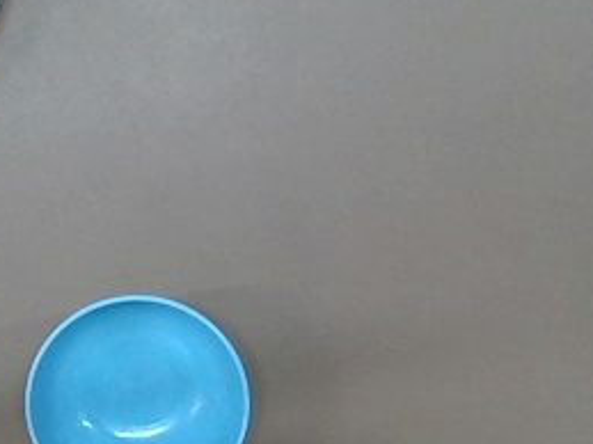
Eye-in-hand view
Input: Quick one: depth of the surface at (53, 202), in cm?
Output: 55.3 cm
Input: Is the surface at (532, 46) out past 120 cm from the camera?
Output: no
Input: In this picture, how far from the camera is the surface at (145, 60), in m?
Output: 0.560 m
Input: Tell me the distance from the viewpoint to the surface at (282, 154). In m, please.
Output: 0.578 m
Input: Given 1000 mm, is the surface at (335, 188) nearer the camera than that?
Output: yes
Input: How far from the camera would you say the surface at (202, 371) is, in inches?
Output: 21.9 in
